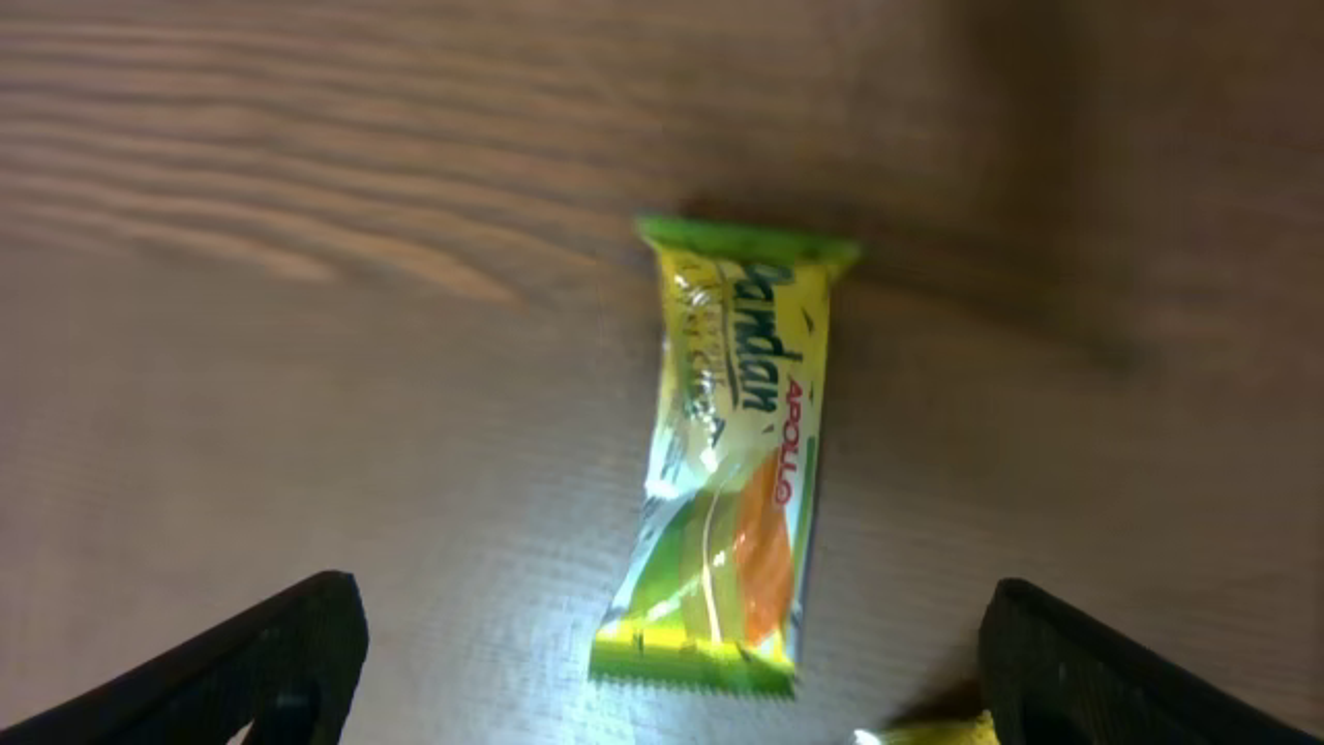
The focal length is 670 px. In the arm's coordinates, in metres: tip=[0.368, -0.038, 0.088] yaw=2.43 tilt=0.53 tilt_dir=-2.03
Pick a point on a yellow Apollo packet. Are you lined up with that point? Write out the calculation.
Yellow Apollo packet: pixel (700, 623)
Going straight down, the gripper lands at: (706, 526)
Error right in the picture ≈ -0.003 m
Error up in the picture ≈ -0.025 m
Picture right, in the arm's axes = (cos(yaw), sin(yaw)) = (cos(2.43), sin(2.43)) = (-0.757, 0.653)
Picture up, in the arm's axes = (-sin(yaw), cos(yaw)) = (-0.653, -0.757)
Move = error right × picture right + error up × picture up = -0.003 × (-0.757, 0.653) + (-0.025) × (-0.653, -0.757) = (0.019, 0.017) m
Target = tip + move = (0.368, -0.038) + (0.019, 0.017) = (0.387, -0.021) m
Length of the move = √(0.019² + 0.017²) = 0.025 m
Lined up (within 0.02 m)? 0.025 ≥ 0.02, so no
